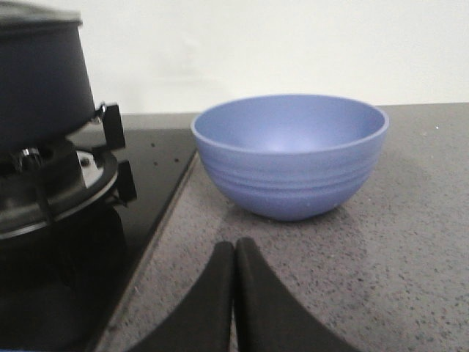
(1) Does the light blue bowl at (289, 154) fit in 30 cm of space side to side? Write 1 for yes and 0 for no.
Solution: 1
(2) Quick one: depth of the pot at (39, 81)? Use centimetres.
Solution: 26.8 cm
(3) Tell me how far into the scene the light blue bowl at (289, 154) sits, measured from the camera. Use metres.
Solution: 0.215 m
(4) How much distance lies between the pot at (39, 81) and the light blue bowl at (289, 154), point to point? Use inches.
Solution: 7.6 in
